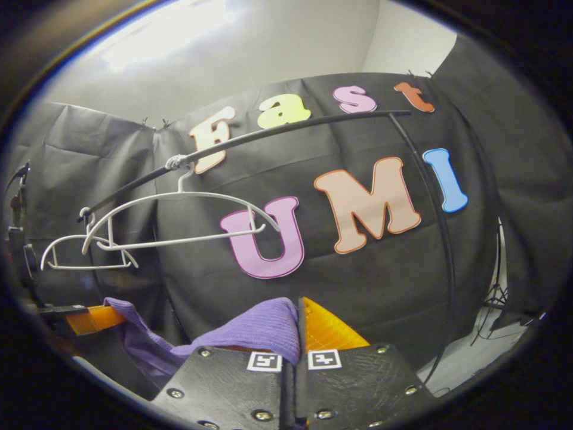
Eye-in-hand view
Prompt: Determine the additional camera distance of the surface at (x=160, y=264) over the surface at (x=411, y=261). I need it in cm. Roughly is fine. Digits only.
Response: 10

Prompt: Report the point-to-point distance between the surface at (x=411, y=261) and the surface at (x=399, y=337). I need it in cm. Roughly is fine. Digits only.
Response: 35

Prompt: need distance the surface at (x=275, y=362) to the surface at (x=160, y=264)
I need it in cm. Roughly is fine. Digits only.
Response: 81

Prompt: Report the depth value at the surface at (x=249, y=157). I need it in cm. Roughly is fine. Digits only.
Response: 73

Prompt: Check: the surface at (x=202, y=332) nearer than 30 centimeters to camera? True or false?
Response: false

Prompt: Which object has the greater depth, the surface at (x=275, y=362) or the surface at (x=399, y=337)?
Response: surface at (x=399, y=337)

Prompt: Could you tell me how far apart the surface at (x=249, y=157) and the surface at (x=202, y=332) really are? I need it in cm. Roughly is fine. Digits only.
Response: 83

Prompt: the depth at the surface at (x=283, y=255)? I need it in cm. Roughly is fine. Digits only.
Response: 64

